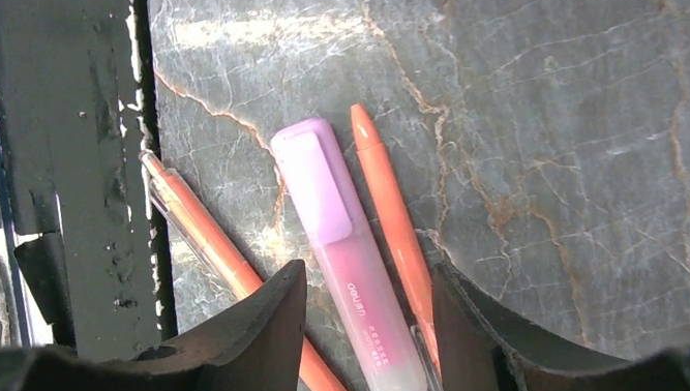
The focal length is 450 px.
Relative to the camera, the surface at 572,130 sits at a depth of 0.17 m.
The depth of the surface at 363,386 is 0.19 m.
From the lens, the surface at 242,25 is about 0.17 m away.
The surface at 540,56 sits 0.16 m from the camera.
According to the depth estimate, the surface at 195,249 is 0.19 m from the camera.
